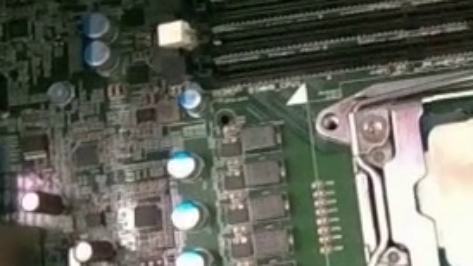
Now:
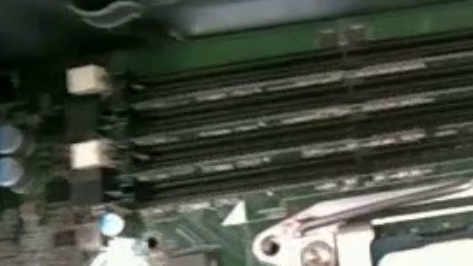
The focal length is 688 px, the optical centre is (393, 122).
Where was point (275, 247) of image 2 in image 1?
[333, 124]
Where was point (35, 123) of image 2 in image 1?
[118, 15]
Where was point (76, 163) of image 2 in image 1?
[161, 41]
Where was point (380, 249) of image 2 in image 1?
[429, 123]
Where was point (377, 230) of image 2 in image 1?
[425, 107]
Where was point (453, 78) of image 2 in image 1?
out of view
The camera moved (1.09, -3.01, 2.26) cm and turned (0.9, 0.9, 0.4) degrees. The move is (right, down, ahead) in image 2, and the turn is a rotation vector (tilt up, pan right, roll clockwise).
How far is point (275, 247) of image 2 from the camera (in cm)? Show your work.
Match in image 1: (333, 124)
Lens distortion: small
With the camera's turn undone = (333, 124) rotated by (-0.9, -0.9, -0.4) degrees = (322, 135)
Parallax in y = 135 − 247 = -112 px
Pixels from centre = 135 − 122 = 13 px
Depth = (focal length × move down − pixels from centre × move ahead) ÷ parallax = (688 × (-3.01) − 13 × 2.26) ÷ (-112) = (-2070.88 − 29.38) ÷ (-112) = -2100.26 ÷ (-112) = 18.8 cm
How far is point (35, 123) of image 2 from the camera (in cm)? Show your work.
Match in image 1: (118, 15)
Lens distortion: small
With the camera's turn undone = (118, 15) rotated by (-0.9, -0.9, -0.4) degrees = (105, 27)
Parallax in y = 27 − 123 = -96 px
Pixels from centre = 27 − 122 = -95 px
Depth = (focal length × move down − pixels from centre × move ahead) ÷ parallax = (688 × (-3.01) − (-95) × 2.26) ÷ (-96) = (-2070.88 − (-214.7)) ÷ (-96) = -1856.18 ÷ (-96) = 19.3 cm
